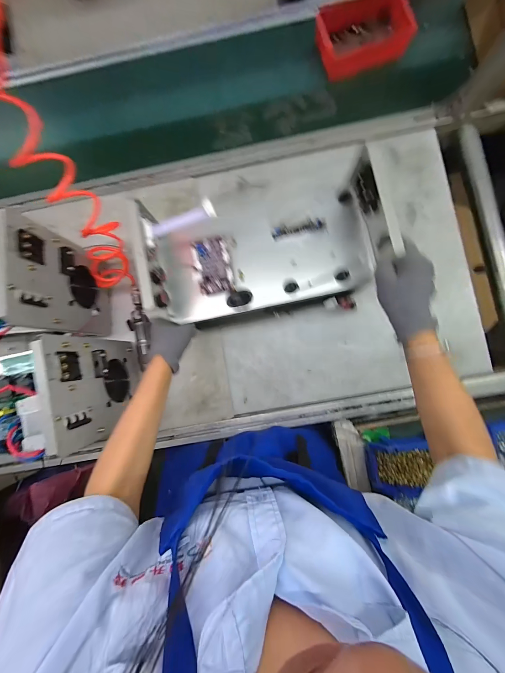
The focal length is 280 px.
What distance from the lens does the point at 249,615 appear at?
0.165m

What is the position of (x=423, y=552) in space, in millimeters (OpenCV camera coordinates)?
(148, 187, 241)

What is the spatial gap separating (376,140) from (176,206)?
506mm

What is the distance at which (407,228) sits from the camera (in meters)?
0.648

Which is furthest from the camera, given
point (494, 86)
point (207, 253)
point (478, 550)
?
point (494, 86)

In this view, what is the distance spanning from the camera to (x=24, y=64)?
73.5cm

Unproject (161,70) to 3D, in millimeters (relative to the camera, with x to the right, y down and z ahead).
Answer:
(-242, -711, 741)

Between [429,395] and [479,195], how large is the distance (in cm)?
61.0

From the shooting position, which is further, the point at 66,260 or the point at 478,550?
the point at 66,260

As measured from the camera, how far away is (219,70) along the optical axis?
0.754 metres

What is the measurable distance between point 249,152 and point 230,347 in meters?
0.487

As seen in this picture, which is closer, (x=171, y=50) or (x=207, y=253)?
(x=207, y=253)

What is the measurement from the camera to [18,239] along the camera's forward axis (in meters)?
0.434

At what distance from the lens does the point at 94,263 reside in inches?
23.49

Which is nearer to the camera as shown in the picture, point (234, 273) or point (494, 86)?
point (234, 273)

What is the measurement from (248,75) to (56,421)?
0.966 meters

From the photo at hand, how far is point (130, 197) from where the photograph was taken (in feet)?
2.205

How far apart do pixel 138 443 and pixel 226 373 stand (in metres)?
0.284

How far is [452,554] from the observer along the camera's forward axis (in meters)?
0.223

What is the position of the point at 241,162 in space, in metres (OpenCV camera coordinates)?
(-0.026, -0.429, 0.686)

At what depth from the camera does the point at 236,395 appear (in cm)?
65.2

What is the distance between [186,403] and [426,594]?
1.779ft

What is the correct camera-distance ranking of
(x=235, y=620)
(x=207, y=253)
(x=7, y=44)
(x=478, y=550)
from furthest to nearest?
(x=7, y=44), (x=207, y=253), (x=478, y=550), (x=235, y=620)
